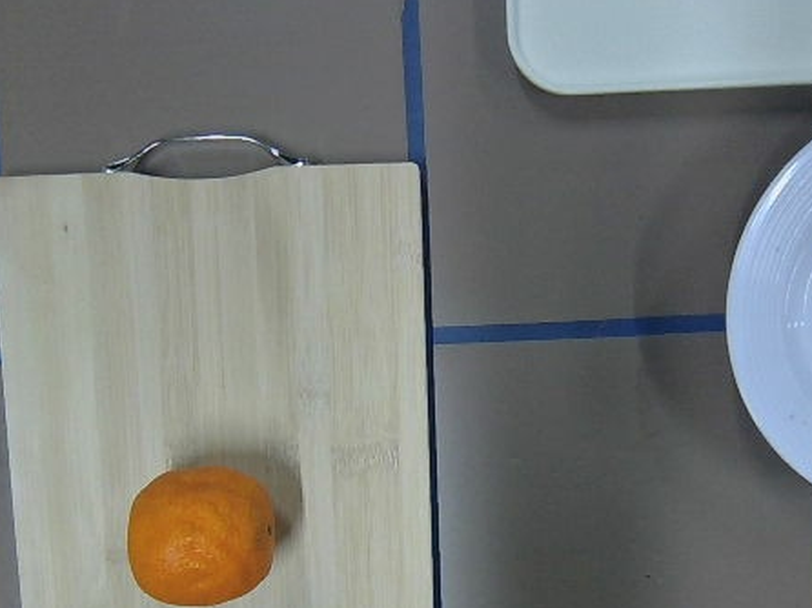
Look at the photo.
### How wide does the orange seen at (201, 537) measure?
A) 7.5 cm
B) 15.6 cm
A

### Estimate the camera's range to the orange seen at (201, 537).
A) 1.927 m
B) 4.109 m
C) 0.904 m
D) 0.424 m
D

